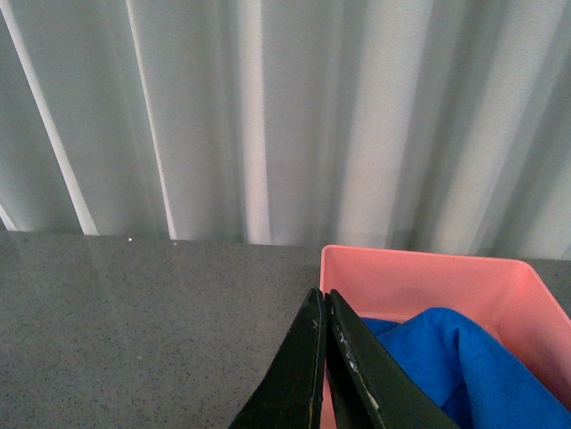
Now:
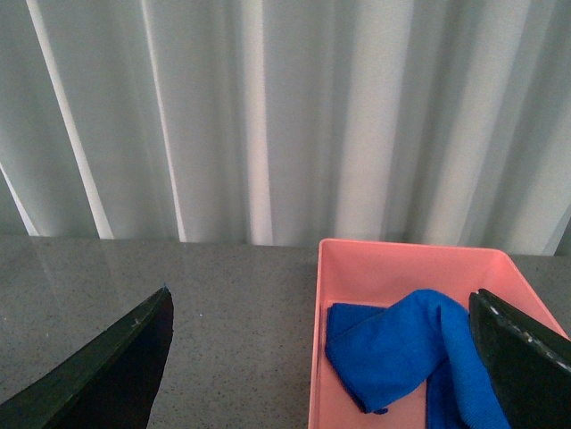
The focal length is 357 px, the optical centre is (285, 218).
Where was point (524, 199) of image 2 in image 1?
[545, 200]
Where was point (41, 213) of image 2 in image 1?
[18, 206]
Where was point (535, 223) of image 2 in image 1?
[556, 227]
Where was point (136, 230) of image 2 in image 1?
[122, 225]
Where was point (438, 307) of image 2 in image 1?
[456, 330]
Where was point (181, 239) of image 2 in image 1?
[171, 237]
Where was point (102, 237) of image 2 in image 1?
[85, 232]
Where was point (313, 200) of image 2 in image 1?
[315, 197]
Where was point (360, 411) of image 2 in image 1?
out of view
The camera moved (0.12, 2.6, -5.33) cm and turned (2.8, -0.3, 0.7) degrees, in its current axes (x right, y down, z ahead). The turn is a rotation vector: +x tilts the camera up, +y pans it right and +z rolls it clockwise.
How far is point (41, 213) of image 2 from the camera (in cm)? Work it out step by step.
In image 1: (18, 206)
Lens distortion: small
Without the rotation = (18, 206) rotated by (-2.8, 0.3, -0.7) degrees = (21, 227)
Disparity in x = 21 - 41 = -20 px
Pixels from centre = 21 - 285 = -264 px
Depth = (focal length * move right - pixels from centre * move ahead) / disparity = (357 * 0.12 - (-264) * (-5.33)) / (-20) = (42.84 - 1407.12) / (-20) = -1364.28 / (-20) = 68.2 cm
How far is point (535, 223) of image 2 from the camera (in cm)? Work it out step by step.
In image 1: (556, 227)
Lens distortion: small
Without the rotation = (556, 227) rotated by (-2.8, 0.3, -0.7) degrees = (560, 241)
Disparity in x = 560 - 535 = 25 px
Pixels from centre = 560 - 285 = 275 px
Depth = (focal length * move right - pixels from centre * move ahead) / disparity = (357 * 0.12 - 275 * (-5.33)) / 25 = (42.84 - (-1465.75)) / 25 = 1508.59 / 25 = 60.3 cm
